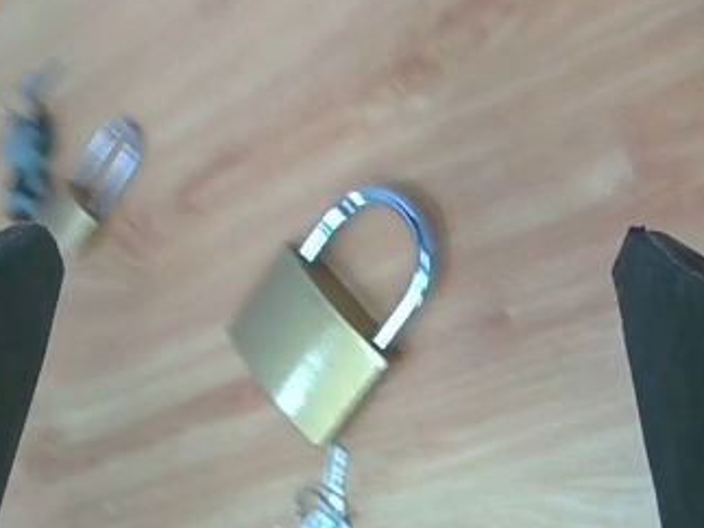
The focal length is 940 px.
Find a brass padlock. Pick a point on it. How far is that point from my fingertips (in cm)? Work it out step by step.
Where the fingertips would meet: pixel (323, 252), depth: about 14.9 cm
Brass padlock: pixel (310, 339), depth: about 37.5 cm
Ahead = object depth - fingertip depth = 37.5 - 14.9 = 22.6 cm
Right of the fingertips: about -1.4 cm
Down from the fingertips: about 6.2 cm
Distance = sqrt(ahead^2 + right^2 + down^2) = sqrt(22.6^2 + (-1.4)^2 + 6.2^2) = 23.5 cm
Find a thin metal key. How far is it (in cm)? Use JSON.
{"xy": [321, 516], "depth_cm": 37.9}
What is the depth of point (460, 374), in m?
0.350
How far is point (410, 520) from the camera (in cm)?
35.7
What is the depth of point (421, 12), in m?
0.372
